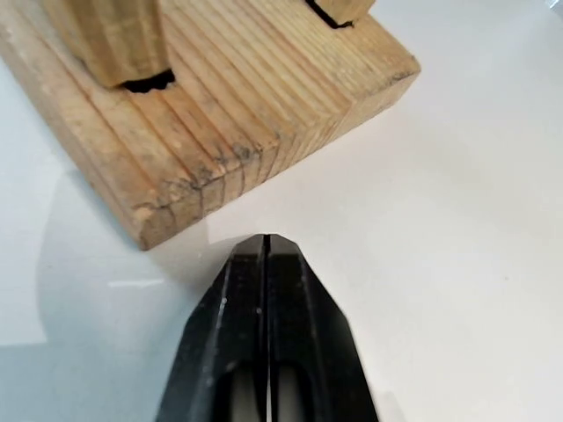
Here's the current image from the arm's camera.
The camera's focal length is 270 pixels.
Point (23, 352) — depth (metres)? Leave out the unit. 0.070
is point (51, 309) nearer to camera compared to point (296, 229)
Write 1 for yes and 0 for no. 1
Find the depth of point (199, 232). (Unit: metres) Leave out the unit. 0.092
What's the distance from my viewpoint to point (55, 68) (metres)? Leave out the unit. 0.076
Say the depth of point (213, 184). (Unit: metres) Leave out the unit. 0.078
distance camera point (30, 405)
(Unit: metres) Leave out the unit. 0.066
